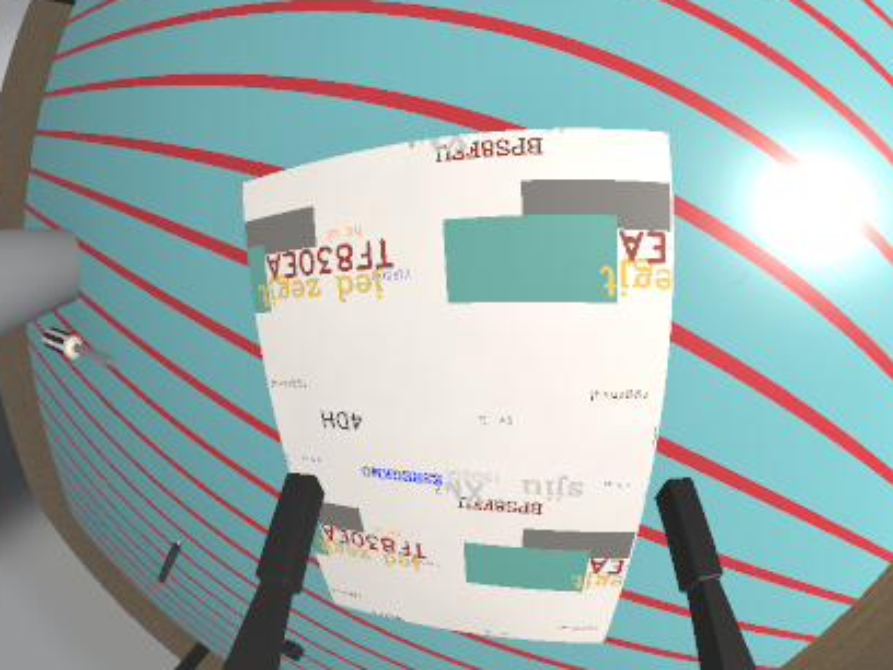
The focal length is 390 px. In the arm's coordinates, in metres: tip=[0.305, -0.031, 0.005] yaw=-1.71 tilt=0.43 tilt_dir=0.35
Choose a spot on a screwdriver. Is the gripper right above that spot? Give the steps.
Screwdriver: at (73, 347)
Going straight down, the gripper lands at: (503, 468)
Error right in the image ≈ -0.273 m
Error up in the image ≈ 0.023 m
Image right, in the arm's axes = (cos(yaw), sin(yaw)) = (cos(-1.71), sin(-1.71)) = (-0.139, -0.990)
Image up, in the arm's axes = (-sin(yaw), cos(yaw)) = (0.990, -0.139)
Move = error right × image right + error up × image up = -0.273 × (-0.139, -0.990) + 0.023 × (0.990, -0.139) = (0.061, 0.267) m
New position = tip + move = (0.305, -0.031) + (0.061, 0.267) = (0.366, 0.236) m
Length of the move = √(0.061² + 0.267²) = 0.274 m
Lined up (within 0.02 m)? 0.274 ≥ 0.02, so no
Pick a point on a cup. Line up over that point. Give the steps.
Cup: at (38, 281)
Going straight down, the gripper lands at: (503, 468)
Error right in the image ≈ -0.258 m
Error up in the image ≈ 0.071 m
Image right, in the arm's axes = (cos(yaw), sin(yaw)) = (cos(-1.71), sin(-1.71)) = (-0.139, -0.990)
Image up, in the arm's axes = (-sin(yaw), cos(yaw)) = (0.990, -0.139)
Move = error right × image right + error up × image up = -0.258 × (-0.139, -0.990) + 0.071 × (0.990, -0.139) = (0.106, 0.246) m
New position = tip + move = (0.305, -0.031) + (0.106, 0.246) = (0.411, 0.215) m
Length of the move = √(0.106² + 0.246²) = 0.268 m
Lined up before moving (within 0.02 m)? 0.268 ≥ 0.02, so no
